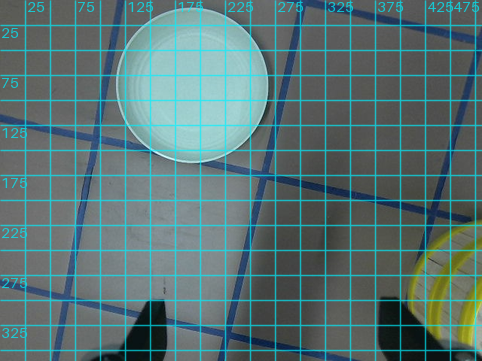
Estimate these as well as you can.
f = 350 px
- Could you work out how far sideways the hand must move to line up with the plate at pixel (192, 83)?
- 82 mm left
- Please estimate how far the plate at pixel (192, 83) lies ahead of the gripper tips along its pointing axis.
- ~336 mm
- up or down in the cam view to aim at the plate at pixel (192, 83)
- up
